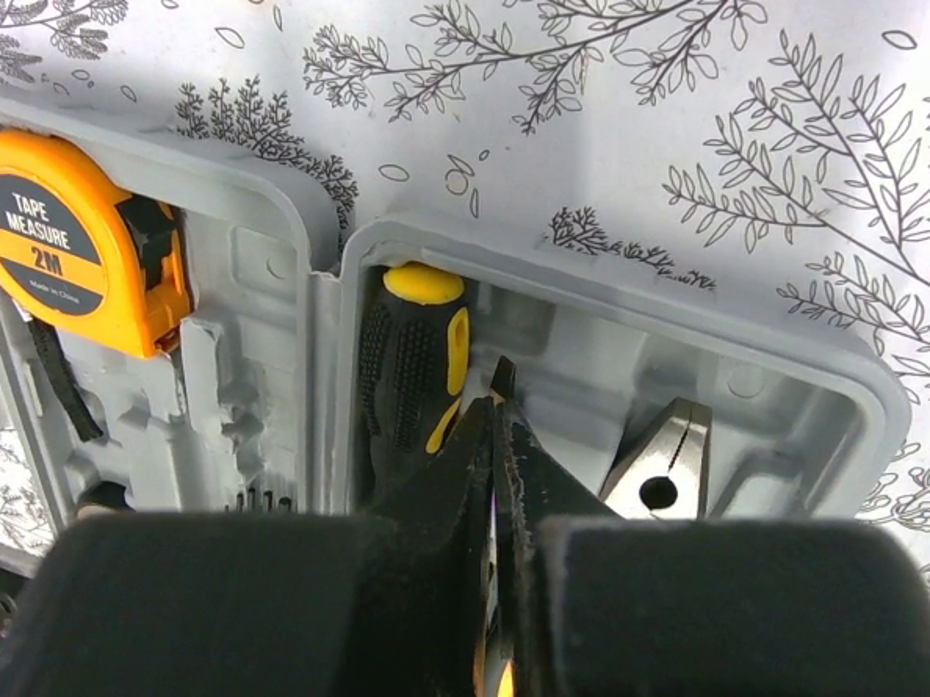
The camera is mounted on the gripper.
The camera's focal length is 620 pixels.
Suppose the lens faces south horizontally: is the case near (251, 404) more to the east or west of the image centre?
east

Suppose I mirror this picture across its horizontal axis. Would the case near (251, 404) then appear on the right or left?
left

